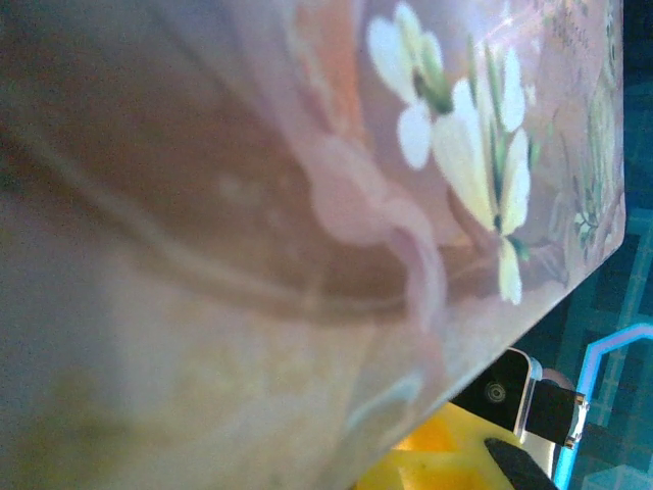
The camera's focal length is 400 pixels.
[request] Checking: how far is the surface at [575, 419] from my camera right now? I need it in cm. Leave out the unit.
[reply] 16.7
[request] Tell me the depth offset from the surface at [455, 432] to the surface at [648, 226]. I need it in cm. Leave out the unit.
[reply] 44.1
[request] How far into the scene is the surface at [623, 262], counting from the camera? I need it in cm. Leave out the unit.
[reply] 51.9
[request] What's the camera depth reading for the surface at [463, 438]? I need it in cm. Leave out the unit.
[reply] 6.2
[request] Checking: how far is the surface at [602, 419] from my camera right now? I need it in cm. Leave out the unit.
[reply] 53.7
[request] Compute the depth of the surface at [610, 271] in camera coordinates. I need it in cm. Leave out the unit.
[reply] 52.7
